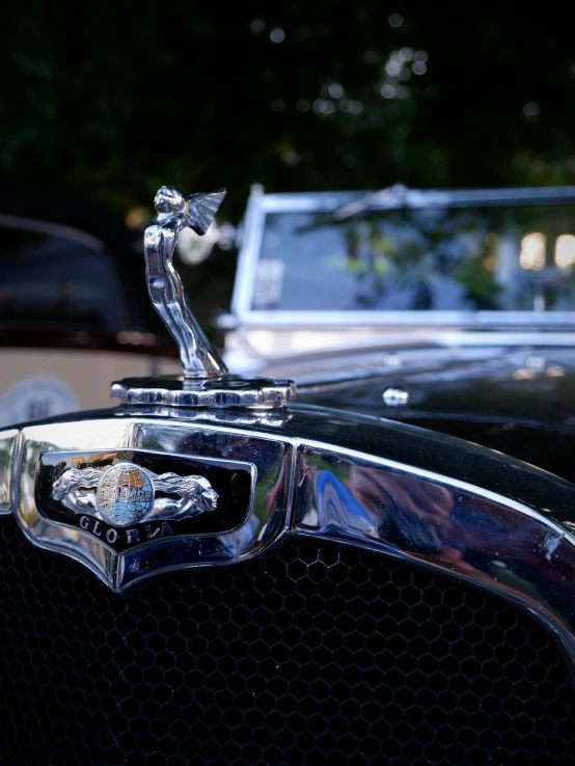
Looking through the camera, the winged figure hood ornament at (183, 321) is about 90.3 cm away.
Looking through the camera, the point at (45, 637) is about 90.2 cm away.
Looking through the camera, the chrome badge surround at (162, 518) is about 82.6 cm away.
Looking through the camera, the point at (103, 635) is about 87.4 cm away.
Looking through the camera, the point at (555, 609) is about 79.8 cm away.
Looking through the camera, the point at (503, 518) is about 80.5 cm away.
